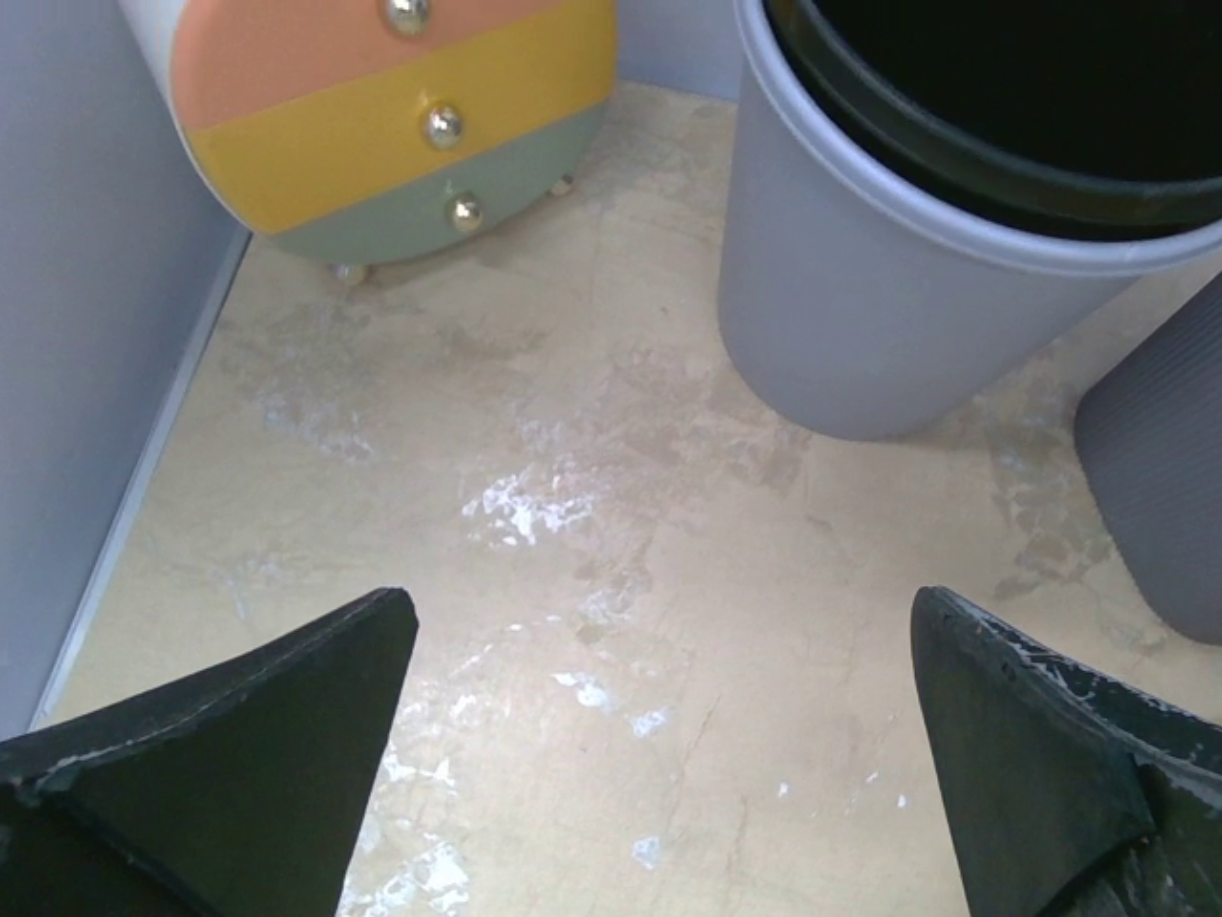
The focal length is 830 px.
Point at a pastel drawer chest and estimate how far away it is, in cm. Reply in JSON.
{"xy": [392, 125], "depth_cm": 42.0}
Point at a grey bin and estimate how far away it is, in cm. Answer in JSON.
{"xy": [881, 308], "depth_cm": 37.0}
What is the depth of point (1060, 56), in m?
0.425
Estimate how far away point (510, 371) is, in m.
0.541
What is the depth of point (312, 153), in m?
0.410
